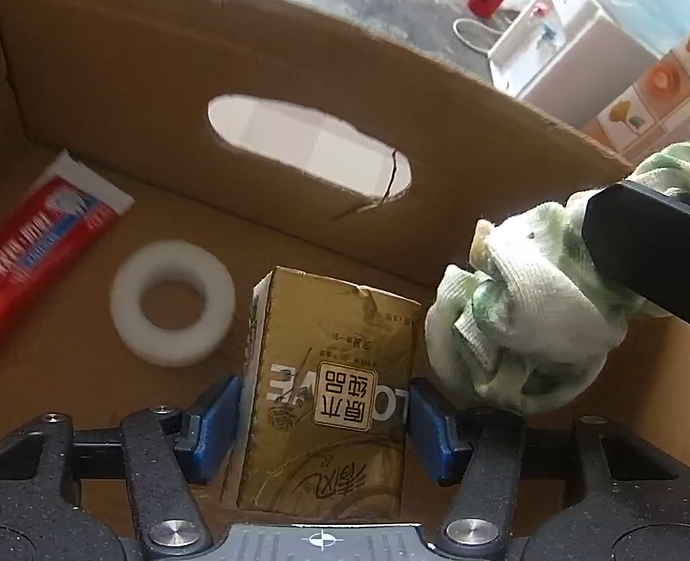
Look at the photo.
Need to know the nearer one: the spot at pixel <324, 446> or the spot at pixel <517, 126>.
the spot at pixel <324, 446>

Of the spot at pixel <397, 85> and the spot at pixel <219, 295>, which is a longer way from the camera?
the spot at pixel <219, 295>

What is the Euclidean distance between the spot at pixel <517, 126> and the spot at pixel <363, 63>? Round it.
5 centimetres

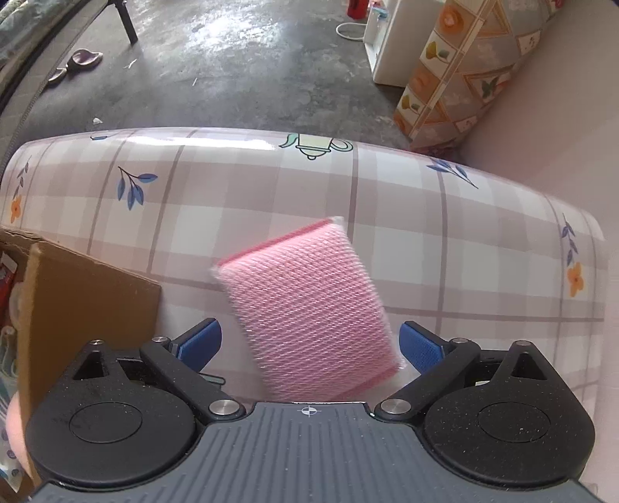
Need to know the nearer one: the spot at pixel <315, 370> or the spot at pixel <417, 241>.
the spot at pixel <315, 370>

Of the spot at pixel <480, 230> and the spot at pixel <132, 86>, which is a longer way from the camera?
the spot at pixel <132, 86>

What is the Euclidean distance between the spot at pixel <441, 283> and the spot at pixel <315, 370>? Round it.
11 centimetres

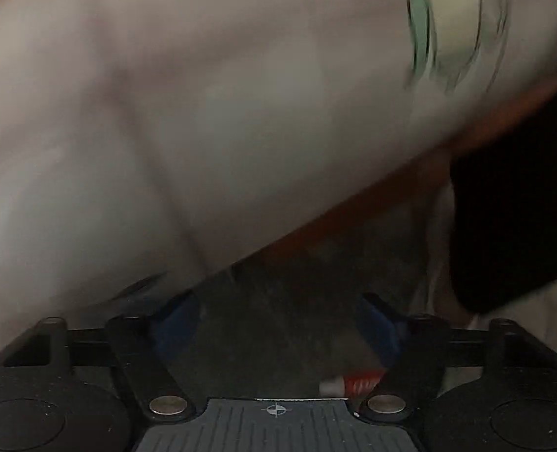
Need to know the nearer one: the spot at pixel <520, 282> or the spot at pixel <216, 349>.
the spot at pixel <520, 282>

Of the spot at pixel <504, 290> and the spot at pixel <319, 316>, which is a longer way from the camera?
the spot at pixel <319, 316>

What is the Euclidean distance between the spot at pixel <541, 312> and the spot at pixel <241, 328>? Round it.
44 centimetres

